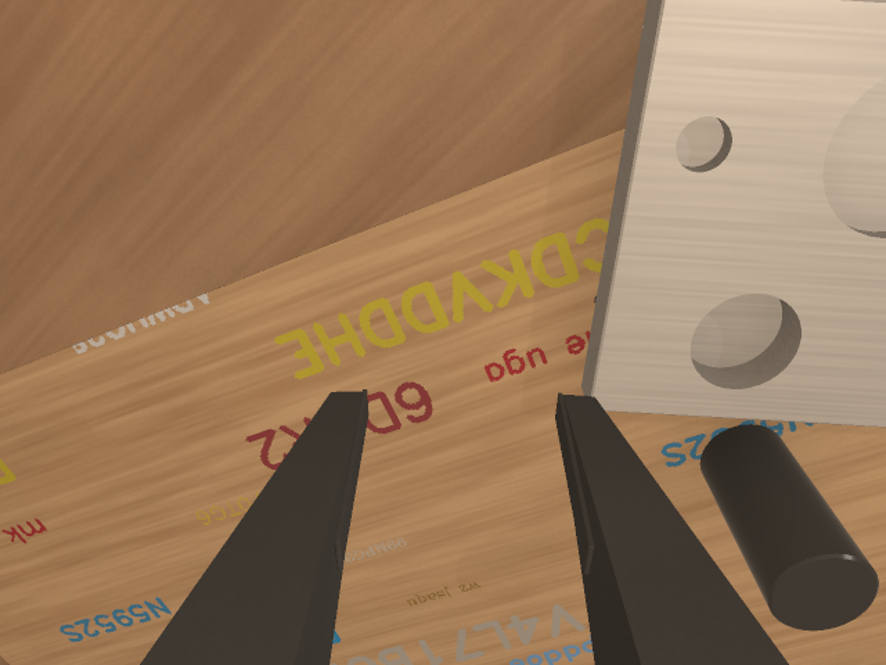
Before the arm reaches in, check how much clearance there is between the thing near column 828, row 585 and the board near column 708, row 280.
0.009 m.
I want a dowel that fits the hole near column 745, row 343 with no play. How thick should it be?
0.026 m.
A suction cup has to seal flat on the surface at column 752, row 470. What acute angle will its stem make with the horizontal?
0°.
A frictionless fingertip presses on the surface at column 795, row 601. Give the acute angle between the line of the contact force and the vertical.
0°.
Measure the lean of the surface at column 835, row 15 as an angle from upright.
90°.
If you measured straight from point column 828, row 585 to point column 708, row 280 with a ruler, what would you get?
0.071 m.
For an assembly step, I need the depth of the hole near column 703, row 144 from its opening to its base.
0.005 m.
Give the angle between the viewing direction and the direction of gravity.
27°.
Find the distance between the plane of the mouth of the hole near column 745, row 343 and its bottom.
0.011 m.
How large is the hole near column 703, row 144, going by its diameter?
0.012 m.
